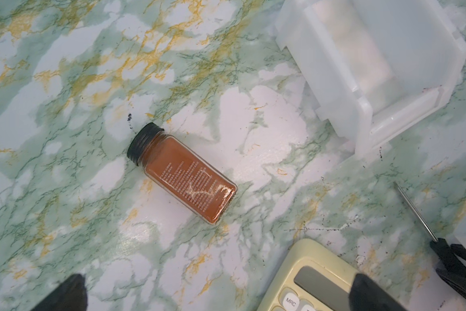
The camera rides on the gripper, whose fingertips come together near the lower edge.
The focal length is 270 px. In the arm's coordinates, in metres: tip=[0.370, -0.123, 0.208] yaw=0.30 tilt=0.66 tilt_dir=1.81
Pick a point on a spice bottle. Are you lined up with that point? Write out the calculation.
Spice bottle: at (173, 165)
Spot straight below the gripper: (202, 223)
Gap right in the picture ≈ -0.027 m
Gap up in the picture ≈ 0.053 m
Picture right, in the arm's axes = (cos(yaw), sin(yaw)) = (cos(0.30), sin(0.30)) = (0.955, 0.296)
Picture up, in the arm's axes = (-sin(yaw), cos(yaw)) = (-0.296, 0.955)
Move = gap right * picture right + gap up * picture up = -0.027 * (0.955, 0.296) + 0.053 * (-0.296, 0.955) = (-0.041, 0.043) m
New position = tip + move = (0.370, -0.123) + (-0.041, 0.043) = (0.329, -0.080) m
Length of the move = sqrt((-0.041)^2 + 0.043^2) = 0.059 m
Lined up (within 0.02 m)? 0.059 >= 0.02, so no
